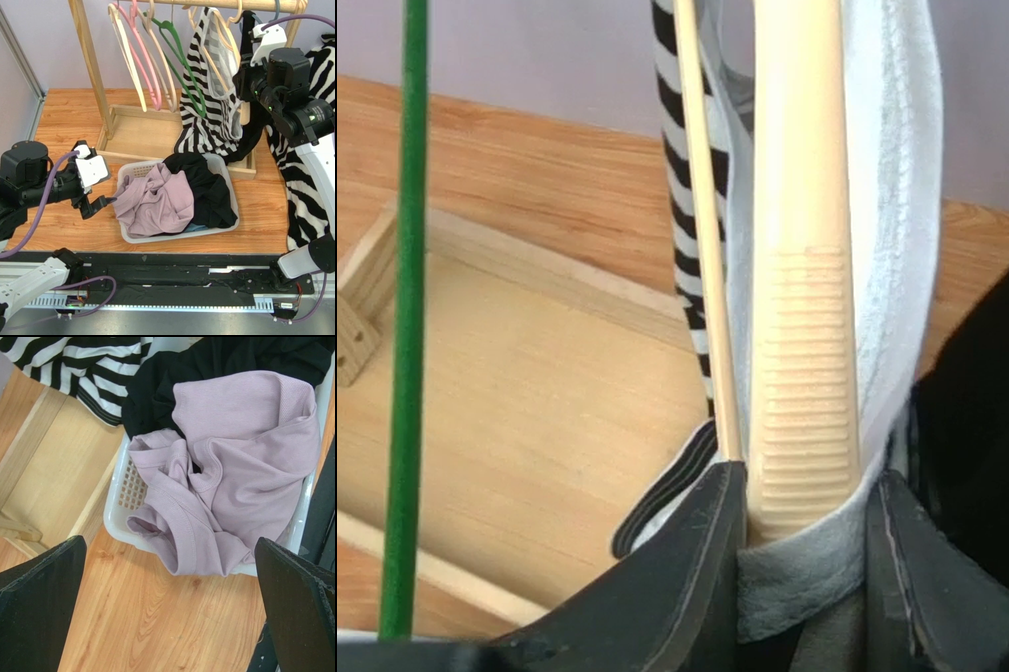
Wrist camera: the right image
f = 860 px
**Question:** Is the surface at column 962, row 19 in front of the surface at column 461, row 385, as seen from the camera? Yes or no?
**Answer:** yes

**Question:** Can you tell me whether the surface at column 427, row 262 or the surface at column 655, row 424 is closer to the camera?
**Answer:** When the surface at column 427, row 262 and the surface at column 655, row 424 are compared by distance to the camera, the closer is the surface at column 655, row 424.

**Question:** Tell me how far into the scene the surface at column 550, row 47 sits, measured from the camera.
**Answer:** The camera depth at the surface at column 550, row 47 is 69.1 cm.

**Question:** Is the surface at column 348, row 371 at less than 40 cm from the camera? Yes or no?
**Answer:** no

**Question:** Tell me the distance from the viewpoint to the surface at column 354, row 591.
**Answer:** The surface at column 354, row 591 appears at a camera distance of 59.4 cm.

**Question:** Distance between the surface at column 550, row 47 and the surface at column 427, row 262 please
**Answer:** The surface at column 550, row 47 and the surface at column 427, row 262 sit about 19.2 cm from each other.

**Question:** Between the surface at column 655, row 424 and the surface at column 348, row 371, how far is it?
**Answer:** The segment joining the surface at column 348, row 371 and the surface at column 655, row 424 has a length of 23.0 cm.

